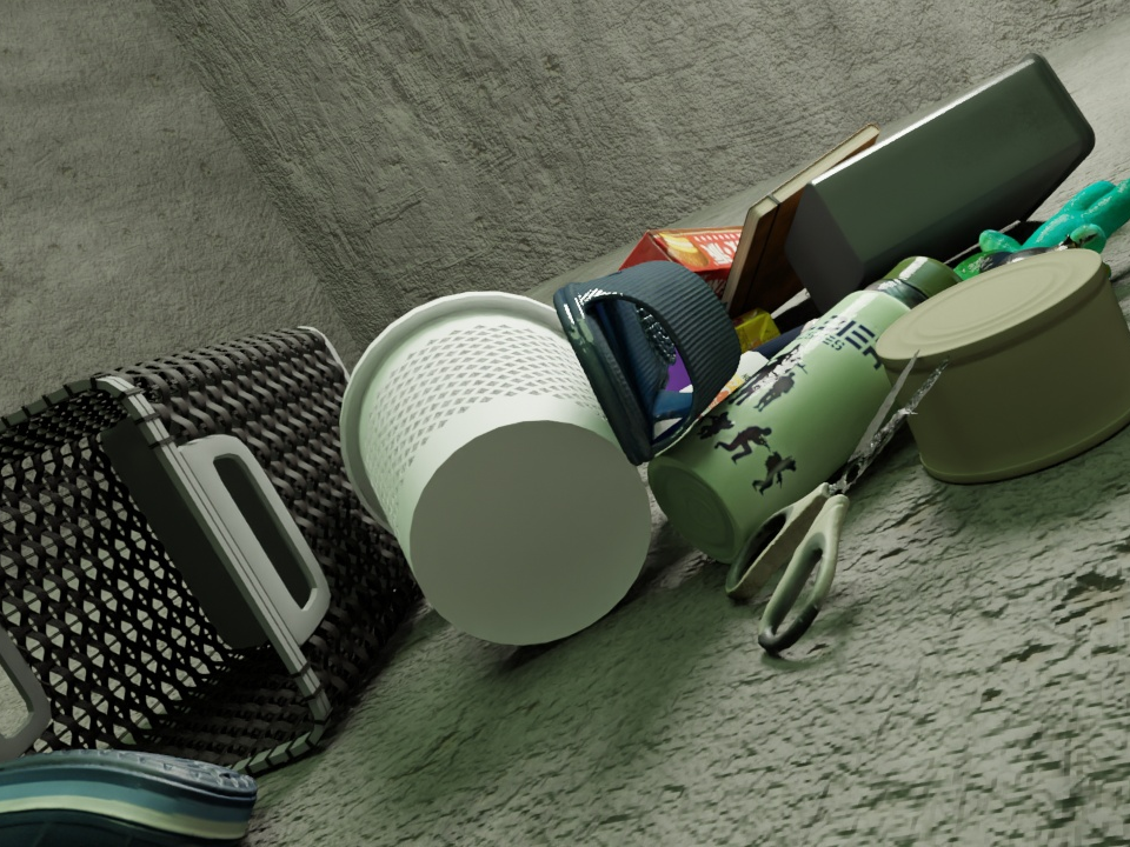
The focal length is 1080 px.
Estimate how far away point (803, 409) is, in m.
0.60
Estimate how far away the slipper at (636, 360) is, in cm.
63.4
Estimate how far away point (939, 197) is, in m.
0.89
